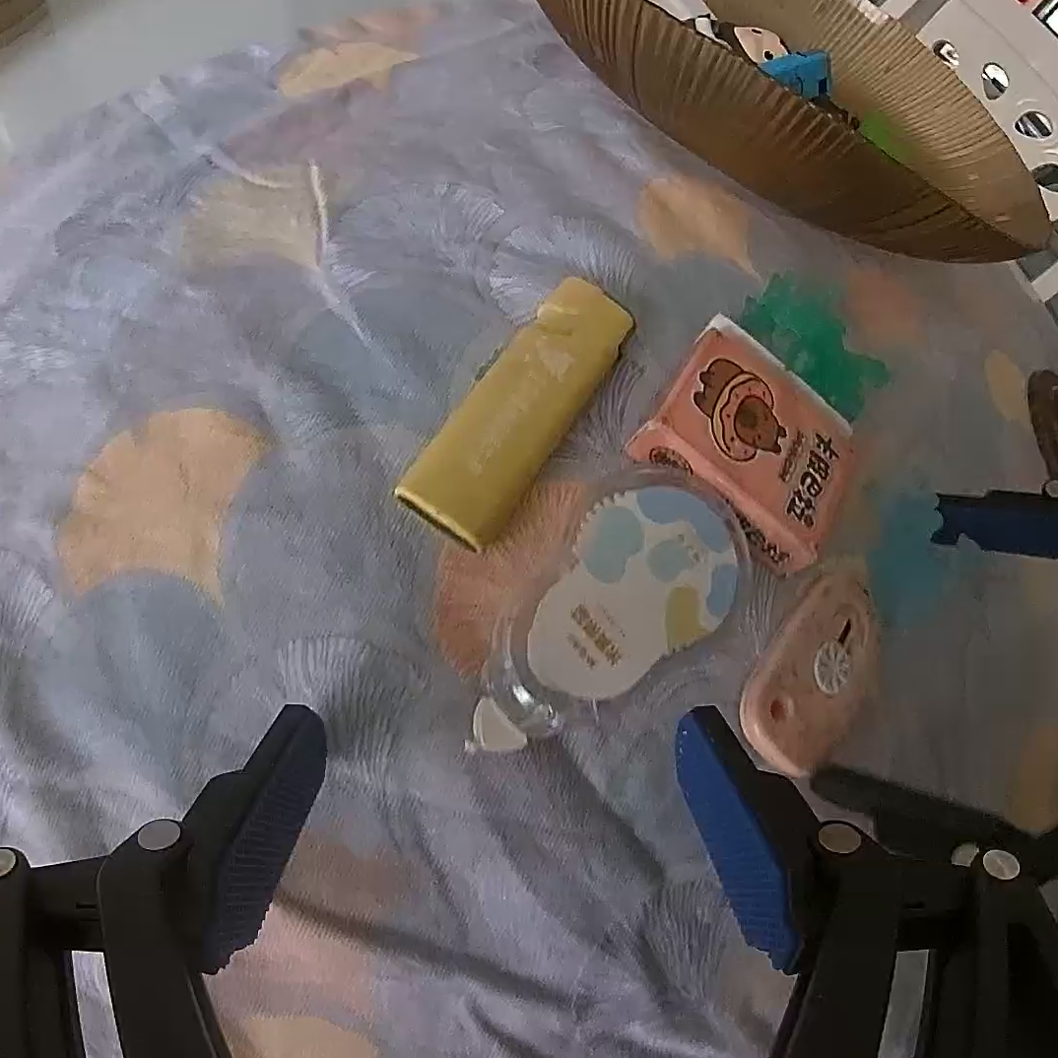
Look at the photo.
From the camera's view, does the yellow lighter located at (471,479) sit to the right or to the left of the ribbed brown bowl located at (679,87)?
=> left
Is the width of the yellow lighter located at (471,479) smaller than 1 centimeter? Return a boolean.
=> false
Should the ribbed brown bowl located at (679,87) go down or up in the frame in order to reach the yellow lighter located at (471,479)?
=> down
